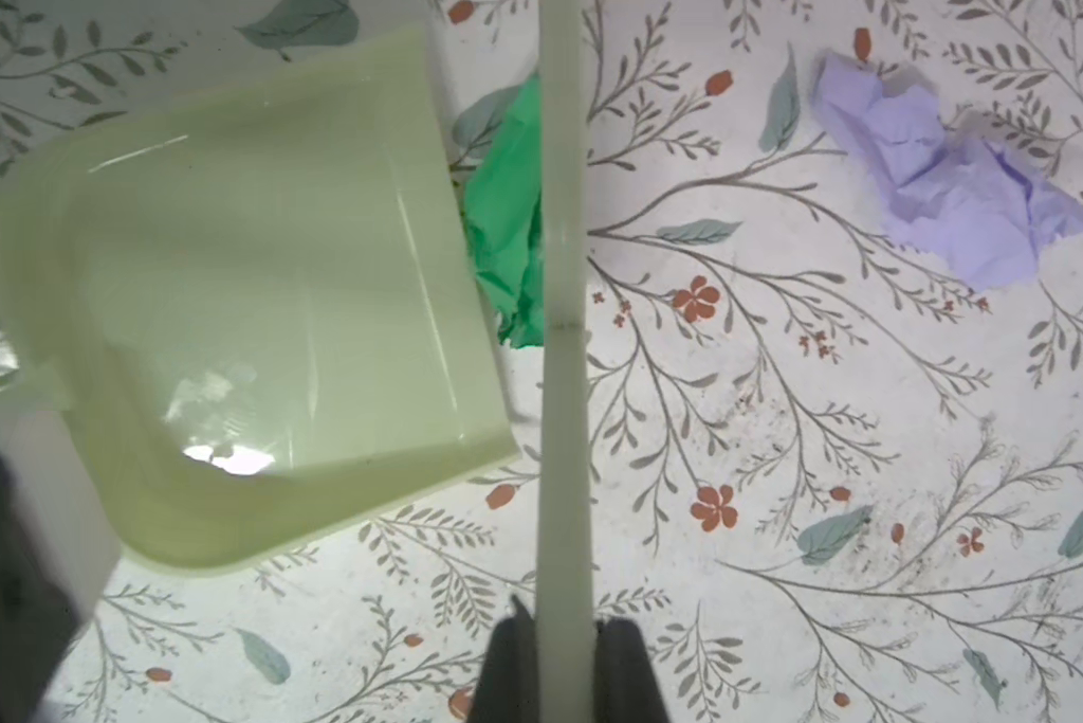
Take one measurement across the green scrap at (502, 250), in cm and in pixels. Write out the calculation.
Physical span ~ 6.7 cm
Endpoints: (501, 122), (504, 343)
Span in the image = sqrt((504 - 501)**2 + (343 - 122)**2) = 221 px
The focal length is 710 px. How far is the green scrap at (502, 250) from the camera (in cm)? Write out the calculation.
Depth = focal length * physical span / span in the image = 710 * 6.7 / 221 = 21.5 cm
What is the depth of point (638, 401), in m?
0.251
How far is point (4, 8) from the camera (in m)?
0.200
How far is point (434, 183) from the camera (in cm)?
21.7
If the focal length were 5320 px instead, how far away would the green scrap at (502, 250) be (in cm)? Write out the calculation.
Depth = focal length * physical span / span in the image = 5320 * 6.7 / 221 = 161.3 cm
